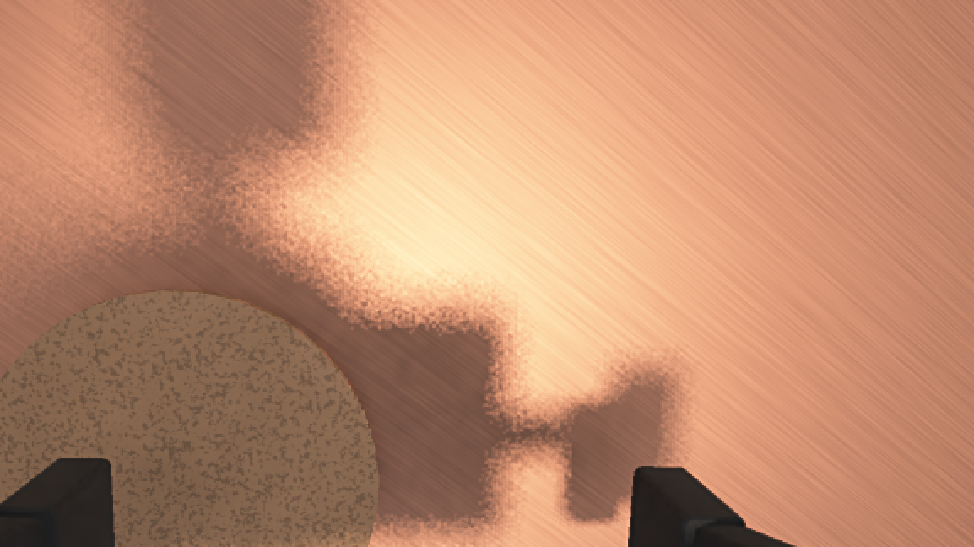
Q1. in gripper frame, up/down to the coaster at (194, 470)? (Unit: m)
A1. up 0.005 metres

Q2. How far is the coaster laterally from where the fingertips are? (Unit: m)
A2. left 0.038 metres

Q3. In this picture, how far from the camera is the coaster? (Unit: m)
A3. 0.174 metres

